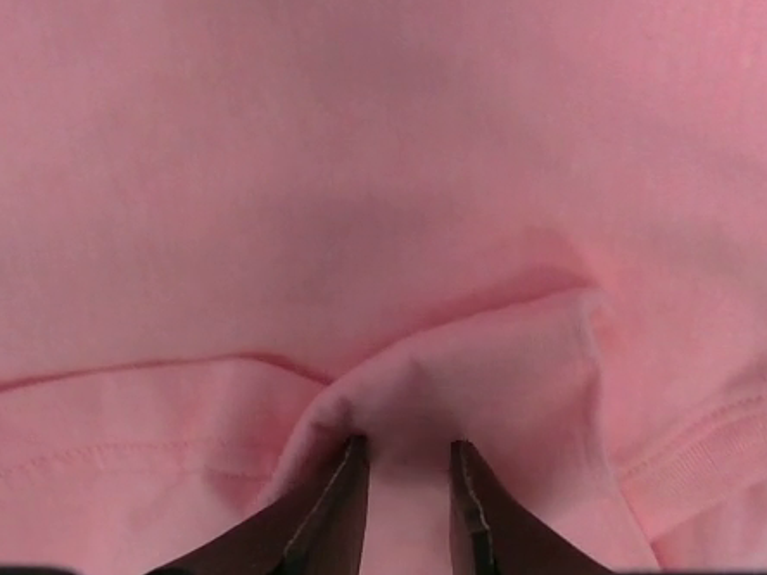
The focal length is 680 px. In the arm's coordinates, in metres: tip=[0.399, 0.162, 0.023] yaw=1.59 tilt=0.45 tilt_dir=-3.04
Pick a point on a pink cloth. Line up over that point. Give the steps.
Pink cloth: pixel (629, 225)
Spot straight below the gripper: (408, 453)
Offset right in the picture ≈ 0.044 m
Offset up in the picture ≈ 0.051 m
Picture right, in the arm's axes = (cos(yaw), sin(yaw)) = (cos(1.59), sin(1.59)) = (-0.019, 1.000)
Picture up, in the arm's axes = (-sin(yaw), cos(yaw)) = (-1.000, -0.019)
Move = offset right × picture right + offset up × picture up = 0.044 × (-0.019, 1.000) + 0.051 × (-1.000, -0.019) = (-0.052, 0.043) m
New position = tip + move = (0.399, 0.162) + (-0.052, 0.043) = (0.347, 0.205) m
Length of the move = √((-0.052)² + 0.043²) = 0.067 m
Lined up before moving (within 0.02 m)? 0.067 ≥ 0.02, so no
